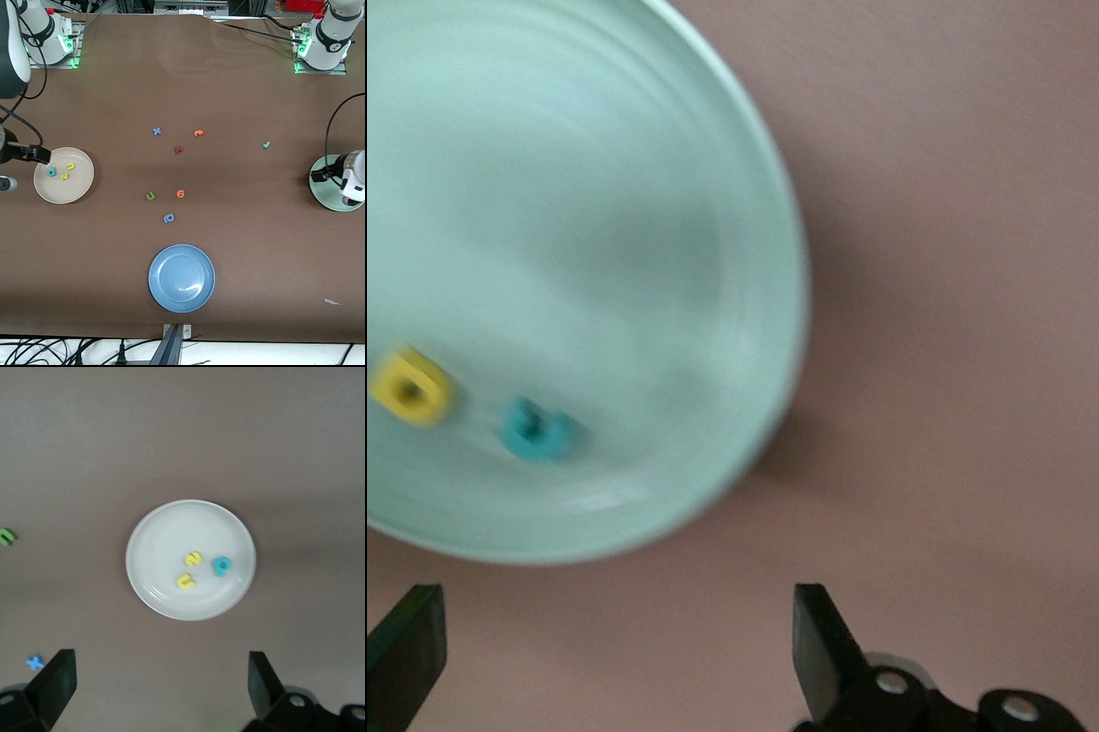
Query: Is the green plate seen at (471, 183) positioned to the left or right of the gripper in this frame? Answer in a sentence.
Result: It's left for the green plate seen at (471, 183).
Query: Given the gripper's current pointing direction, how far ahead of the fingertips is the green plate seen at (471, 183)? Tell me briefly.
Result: 2.9 centimetres from the fingertips.
